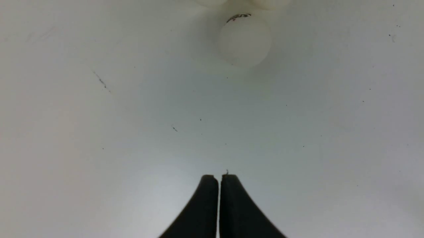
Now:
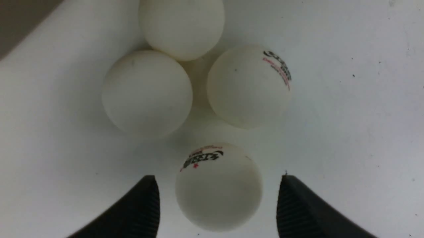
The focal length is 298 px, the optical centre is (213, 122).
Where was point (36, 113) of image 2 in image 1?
out of view
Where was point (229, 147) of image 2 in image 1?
[255, 15]
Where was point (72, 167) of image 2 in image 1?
[156, 25]
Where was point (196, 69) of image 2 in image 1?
out of view
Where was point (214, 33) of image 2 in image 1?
out of view
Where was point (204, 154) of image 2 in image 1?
[239, 15]
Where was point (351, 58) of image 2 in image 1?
out of view
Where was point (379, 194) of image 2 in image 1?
[348, 71]
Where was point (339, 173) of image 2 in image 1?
[323, 54]
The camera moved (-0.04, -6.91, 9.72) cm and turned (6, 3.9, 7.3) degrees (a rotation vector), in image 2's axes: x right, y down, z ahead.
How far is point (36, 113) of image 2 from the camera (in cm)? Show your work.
Same point in image 1: out of view, so can't triangulate
Depth by eye ≈ 15.1 cm
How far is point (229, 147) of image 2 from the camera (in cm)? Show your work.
Same point in image 1: (255, 15)
Lens distortion: small
With the camera's turn undone = (255, 15) rotated by (-6, -3.9, -7.3) degrees = (222, 47)
Shift in y = 47 − 147 = -100 px
Pixels from centre = 47 − 122 = -75 px
Depth = (focal length × move down − pixels from centre × move ahead) / shift = (298 × (-6.91) − (-75) × 9.72) / (-100) = (-2059.18 − (-729)) / (-100) = -1330.18 / (-100) = 13.3 cm
